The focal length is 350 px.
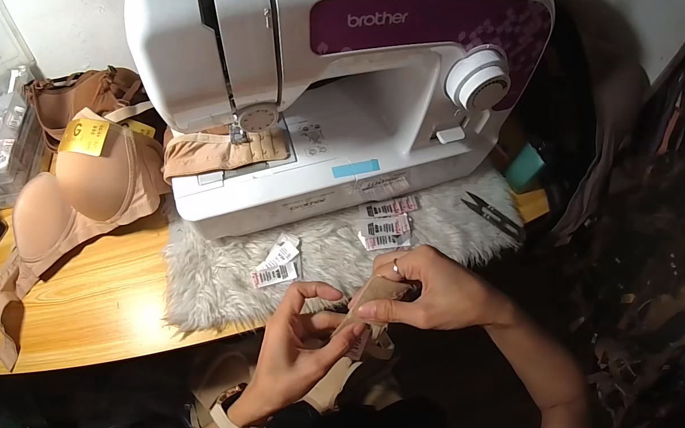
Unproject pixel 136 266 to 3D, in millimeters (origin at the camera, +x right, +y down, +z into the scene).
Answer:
(-245, 68, 362)

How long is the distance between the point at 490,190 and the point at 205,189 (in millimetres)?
359

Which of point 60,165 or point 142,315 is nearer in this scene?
point 60,165

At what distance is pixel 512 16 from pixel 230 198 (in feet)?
0.968

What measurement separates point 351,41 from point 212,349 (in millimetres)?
528

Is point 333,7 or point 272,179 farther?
point 272,179

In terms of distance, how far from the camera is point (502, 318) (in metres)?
0.254

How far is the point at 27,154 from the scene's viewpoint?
1.077ft

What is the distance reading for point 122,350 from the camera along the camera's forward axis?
317 mm

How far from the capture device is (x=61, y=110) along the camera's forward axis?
1.173 feet

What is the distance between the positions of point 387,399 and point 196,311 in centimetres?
36.5

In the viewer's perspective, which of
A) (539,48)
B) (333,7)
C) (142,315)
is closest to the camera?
(333,7)

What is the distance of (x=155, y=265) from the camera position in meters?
0.368

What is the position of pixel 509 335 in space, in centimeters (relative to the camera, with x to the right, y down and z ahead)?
(14.9, 10.9, 26.9)

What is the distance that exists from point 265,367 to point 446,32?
29.9 centimetres

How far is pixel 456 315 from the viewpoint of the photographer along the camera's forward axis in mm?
252

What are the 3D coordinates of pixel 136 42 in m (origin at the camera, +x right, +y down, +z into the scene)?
(-0.113, -0.094, 0.150)

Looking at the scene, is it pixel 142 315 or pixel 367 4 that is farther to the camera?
pixel 142 315

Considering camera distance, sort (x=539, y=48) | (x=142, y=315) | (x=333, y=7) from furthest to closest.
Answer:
(x=142, y=315) → (x=539, y=48) → (x=333, y=7)

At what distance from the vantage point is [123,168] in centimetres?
30.0

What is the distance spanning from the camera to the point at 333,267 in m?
0.381

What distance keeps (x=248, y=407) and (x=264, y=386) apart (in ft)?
0.102

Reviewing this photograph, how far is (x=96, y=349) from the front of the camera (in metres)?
0.309
